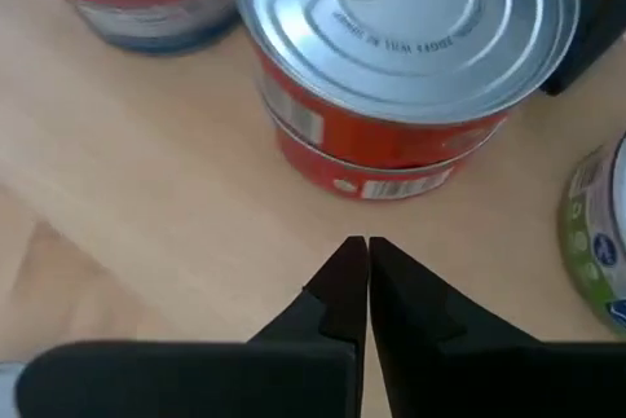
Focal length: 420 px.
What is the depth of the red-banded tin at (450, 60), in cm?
9.9
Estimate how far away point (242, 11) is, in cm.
10.0
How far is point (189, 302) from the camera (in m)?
0.14
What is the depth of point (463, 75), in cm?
9.6
